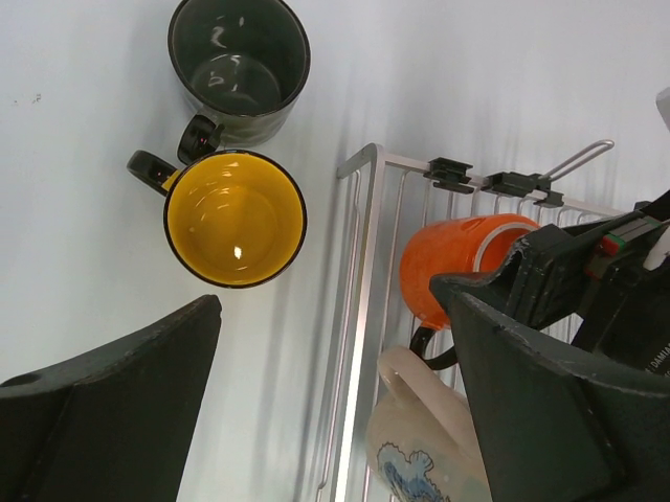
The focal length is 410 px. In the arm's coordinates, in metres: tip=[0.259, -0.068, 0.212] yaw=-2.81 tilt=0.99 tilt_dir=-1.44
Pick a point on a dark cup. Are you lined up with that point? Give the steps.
Dark cup: at (238, 51)
Going straight down, the gripper lands at: (269, 293)
Error right in the picture ≈ -0.028 m
Error up in the picture ≈ 0.195 m
Picture right, in the arm's axes = (cos(yaw), sin(yaw)) = (cos(-2.81), sin(-2.81)) = (-0.946, -0.326)
Picture up, in the arm's axes = (-sin(yaw), cos(yaw)) = (0.326, -0.946)
Move = error right × picture right + error up × picture up = -0.028 × (-0.946, -0.326) + 0.195 × (0.326, -0.946) = (0.090, -0.175) m
Goal = tip + move = (0.259, -0.068) + (0.090, -0.175) = (0.349, -0.243) m
Distance to move = √(0.090² + (-0.175)²) = 0.197 m
Lined up (within 0.02 m)? 0.197 ≥ 0.02, so no
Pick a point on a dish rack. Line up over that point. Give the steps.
Dish rack: at (380, 187)
Going straight down, the gripper lands at: (269, 293)
Error right in the picture ≈ 0.062 m
Error up in the picture ≈ 0.071 m
Picture right, in the arm's axes = (cos(yaw), sin(yaw)) = (cos(-2.81), sin(-2.81)) = (-0.946, -0.326)
Picture up, in the arm's axes = (-sin(yaw), cos(yaw)) = (0.326, -0.946)
Move = error right × picture right + error up × picture up = 0.062 × (-0.946, -0.326) + 0.071 × (0.326, -0.946) = (-0.036, -0.087) m
Goal = tip + move = (0.259, -0.068) + (-0.036, -0.087) = (0.223, -0.155) m
Distance to move = √((-0.036)² + (-0.087)²) = 0.094 m
Lined up already (within 0.02 m)? 0.094 ≥ 0.02, so no
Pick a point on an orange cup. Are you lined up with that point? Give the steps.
Orange cup: at (471, 245)
Going straight down, the gripper lands at: (269, 293)
Error right in the picture ≈ 0.110 m
Error up in the picture ≈ 0.030 m
Picture right, in the arm's axes = (cos(yaw), sin(yaw)) = (cos(-2.81), sin(-2.81)) = (-0.946, -0.326)
Picture up, in the arm's axes = (-sin(yaw), cos(yaw)) = (0.326, -0.946)
Move = error right × picture right + error up × picture up = 0.110 × (-0.946, -0.326) + 0.030 × (0.326, -0.946) = (-0.094, -0.064) m
Goal = tip + move = (0.259, -0.068) + (-0.094, -0.064) = (0.165, -0.132) m
Distance to move = √((-0.094)² + (-0.064)²) = 0.114 m
Lined up (within 0.02 m)? 0.114 ≥ 0.02, so no
